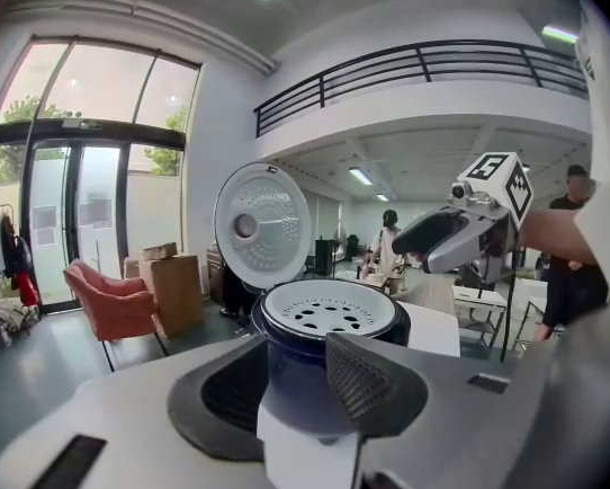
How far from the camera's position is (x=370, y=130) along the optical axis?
6.158ft

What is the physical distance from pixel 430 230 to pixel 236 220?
303mm

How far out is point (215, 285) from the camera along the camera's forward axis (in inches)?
89.37

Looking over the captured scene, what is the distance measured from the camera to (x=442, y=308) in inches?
34.38

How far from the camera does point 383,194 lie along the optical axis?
533.1 cm

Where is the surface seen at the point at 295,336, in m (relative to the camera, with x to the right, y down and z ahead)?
(-0.011, 0.110, 0.187)

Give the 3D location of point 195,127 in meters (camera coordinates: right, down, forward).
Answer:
(-1.820, -2.003, 2.236)

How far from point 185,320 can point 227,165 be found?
2.630m

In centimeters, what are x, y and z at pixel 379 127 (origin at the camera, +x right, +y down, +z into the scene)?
(93.6, -144.5, 180.1)

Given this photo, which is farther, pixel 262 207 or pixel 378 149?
pixel 378 149

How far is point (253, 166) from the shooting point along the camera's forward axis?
0.306 m

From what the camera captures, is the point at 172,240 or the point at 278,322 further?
the point at 172,240

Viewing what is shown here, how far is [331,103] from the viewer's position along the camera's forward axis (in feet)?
7.167

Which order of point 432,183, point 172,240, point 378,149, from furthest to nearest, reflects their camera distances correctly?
point 432,183
point 378,149
point 172,240

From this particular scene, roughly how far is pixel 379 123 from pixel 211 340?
305.0cm

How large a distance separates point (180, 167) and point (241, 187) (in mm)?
3093

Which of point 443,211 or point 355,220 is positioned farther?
point 355,220

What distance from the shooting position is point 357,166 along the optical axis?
372.8 centimetres

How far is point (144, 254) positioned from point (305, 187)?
4110 millimetres

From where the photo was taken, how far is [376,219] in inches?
233.70

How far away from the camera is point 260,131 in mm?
3088

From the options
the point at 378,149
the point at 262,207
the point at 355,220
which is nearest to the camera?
the point at 262,207

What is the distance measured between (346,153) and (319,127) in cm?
117.9
